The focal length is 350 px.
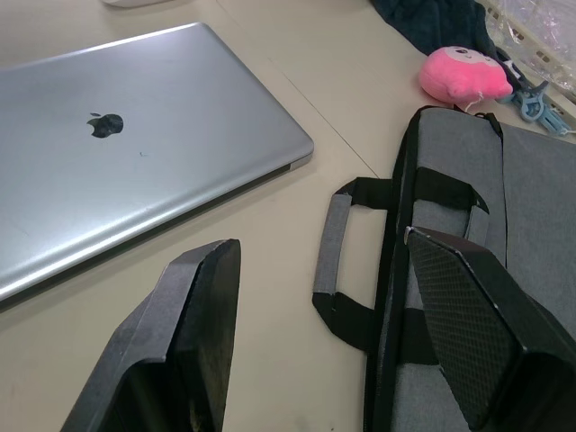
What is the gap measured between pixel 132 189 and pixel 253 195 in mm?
100

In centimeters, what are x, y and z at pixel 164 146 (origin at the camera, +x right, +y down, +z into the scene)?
(-10.7, -6.0, 31.0)

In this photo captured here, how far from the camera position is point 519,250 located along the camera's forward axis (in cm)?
28.6

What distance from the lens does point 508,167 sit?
0.335 m

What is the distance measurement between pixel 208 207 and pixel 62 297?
122 mm

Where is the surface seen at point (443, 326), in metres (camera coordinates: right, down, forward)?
(0.037, 0.026, 0.083)

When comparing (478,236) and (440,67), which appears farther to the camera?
(440,67)

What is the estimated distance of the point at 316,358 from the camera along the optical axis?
0.253 m

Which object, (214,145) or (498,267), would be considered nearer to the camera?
(498,267)

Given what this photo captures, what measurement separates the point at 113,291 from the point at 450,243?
0.239 metres

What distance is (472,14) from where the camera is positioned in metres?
0.455

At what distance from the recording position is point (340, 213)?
0.313 metres

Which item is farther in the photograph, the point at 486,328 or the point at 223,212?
the point at 223,212

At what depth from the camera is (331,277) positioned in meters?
0.280

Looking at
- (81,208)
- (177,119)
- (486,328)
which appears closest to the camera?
(486,328)

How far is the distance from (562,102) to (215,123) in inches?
16.54

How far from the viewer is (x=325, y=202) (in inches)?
12.81

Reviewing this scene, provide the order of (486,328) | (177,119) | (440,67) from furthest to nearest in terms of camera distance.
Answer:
(440,67)
(177,119)
(486,328)

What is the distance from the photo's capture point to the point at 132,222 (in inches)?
10.51

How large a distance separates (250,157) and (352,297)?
0.149m

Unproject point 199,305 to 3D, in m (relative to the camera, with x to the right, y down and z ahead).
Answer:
(-0.016, 0.017, 0.066)

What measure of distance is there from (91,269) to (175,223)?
0.069 m

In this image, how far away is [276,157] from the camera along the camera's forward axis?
0.325 metres
